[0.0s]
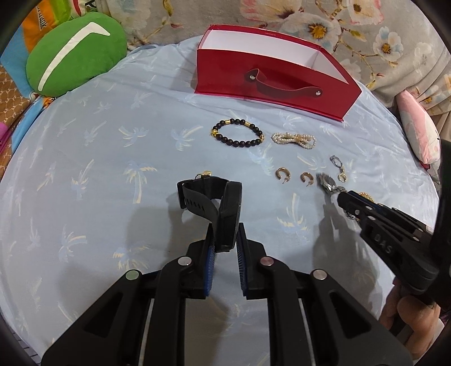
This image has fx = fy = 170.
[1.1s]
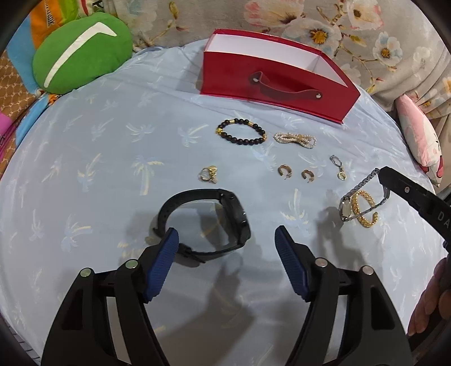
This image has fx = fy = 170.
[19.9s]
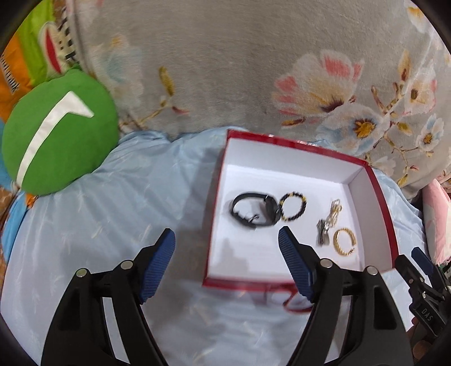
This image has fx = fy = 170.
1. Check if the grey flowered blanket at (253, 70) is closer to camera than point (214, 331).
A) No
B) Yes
A
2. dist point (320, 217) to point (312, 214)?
20 mm
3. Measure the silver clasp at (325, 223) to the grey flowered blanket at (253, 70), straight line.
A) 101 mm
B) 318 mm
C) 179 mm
B
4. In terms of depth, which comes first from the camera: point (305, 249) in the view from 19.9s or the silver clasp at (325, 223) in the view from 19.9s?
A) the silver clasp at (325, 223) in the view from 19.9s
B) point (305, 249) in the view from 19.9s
B
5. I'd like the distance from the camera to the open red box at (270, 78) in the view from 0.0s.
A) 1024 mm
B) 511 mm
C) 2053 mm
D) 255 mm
D
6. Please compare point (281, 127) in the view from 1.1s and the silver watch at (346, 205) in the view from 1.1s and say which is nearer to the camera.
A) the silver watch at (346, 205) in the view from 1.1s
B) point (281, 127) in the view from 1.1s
A
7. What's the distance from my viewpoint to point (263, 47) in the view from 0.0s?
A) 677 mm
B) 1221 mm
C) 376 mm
C
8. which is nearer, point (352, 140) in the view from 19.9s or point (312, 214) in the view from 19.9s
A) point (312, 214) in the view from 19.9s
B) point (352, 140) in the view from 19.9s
A
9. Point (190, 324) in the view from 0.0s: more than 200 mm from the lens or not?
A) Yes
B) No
B
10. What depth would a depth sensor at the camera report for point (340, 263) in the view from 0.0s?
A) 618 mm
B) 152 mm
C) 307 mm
B
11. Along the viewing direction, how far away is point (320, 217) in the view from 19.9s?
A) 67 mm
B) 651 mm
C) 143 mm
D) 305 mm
D
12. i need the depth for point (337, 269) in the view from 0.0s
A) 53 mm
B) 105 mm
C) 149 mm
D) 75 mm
C
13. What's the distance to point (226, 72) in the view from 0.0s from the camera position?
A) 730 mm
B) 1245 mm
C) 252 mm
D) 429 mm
C
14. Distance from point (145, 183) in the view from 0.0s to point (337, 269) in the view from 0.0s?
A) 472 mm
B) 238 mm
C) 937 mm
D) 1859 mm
B
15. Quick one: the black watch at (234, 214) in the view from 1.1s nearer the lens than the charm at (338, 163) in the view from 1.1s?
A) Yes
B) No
A
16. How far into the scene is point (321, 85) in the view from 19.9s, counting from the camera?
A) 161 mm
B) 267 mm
B
